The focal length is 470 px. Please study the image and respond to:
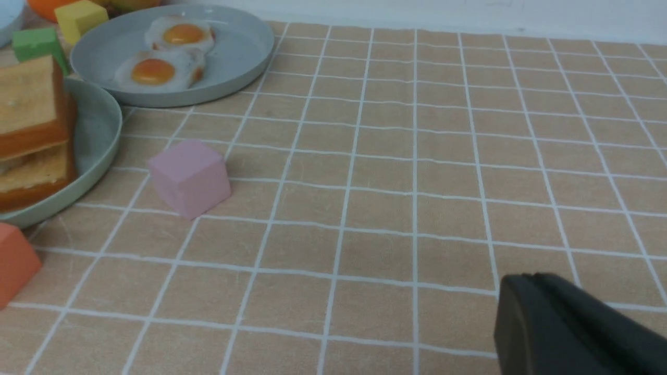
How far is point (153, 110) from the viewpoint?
0.42 meters

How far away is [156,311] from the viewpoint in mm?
266

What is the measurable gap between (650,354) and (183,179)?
0.878ft

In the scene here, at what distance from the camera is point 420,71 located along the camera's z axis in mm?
471

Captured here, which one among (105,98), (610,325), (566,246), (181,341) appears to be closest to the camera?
(610,325)

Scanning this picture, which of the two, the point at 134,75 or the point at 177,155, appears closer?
the point at 177,155

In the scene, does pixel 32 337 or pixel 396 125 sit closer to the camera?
pixel 32 337

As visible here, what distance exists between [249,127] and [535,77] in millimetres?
278

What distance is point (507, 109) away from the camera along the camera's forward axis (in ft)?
1.38

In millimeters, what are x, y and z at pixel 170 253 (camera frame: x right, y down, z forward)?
(-108, 36, 296)

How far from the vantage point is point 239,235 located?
0.31m

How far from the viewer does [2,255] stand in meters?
0.26

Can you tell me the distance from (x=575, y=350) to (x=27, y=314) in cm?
28.4

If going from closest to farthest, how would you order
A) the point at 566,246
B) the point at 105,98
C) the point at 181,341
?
the point at 181,341 → the point at 566,246 → the point at 105,98

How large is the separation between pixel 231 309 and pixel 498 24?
17.29 inches

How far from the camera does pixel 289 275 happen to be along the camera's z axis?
0.931 ft

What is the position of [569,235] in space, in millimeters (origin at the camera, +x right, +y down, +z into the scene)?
(148, 26, 310)

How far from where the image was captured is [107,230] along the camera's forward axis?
0.31 metres

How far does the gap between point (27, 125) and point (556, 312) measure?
1.088 feet

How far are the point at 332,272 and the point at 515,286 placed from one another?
0.630 feet

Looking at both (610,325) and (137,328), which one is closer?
(610,325)

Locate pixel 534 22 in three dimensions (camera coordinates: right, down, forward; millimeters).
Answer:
(212, -193, 527)

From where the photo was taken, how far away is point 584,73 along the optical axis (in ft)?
1.53
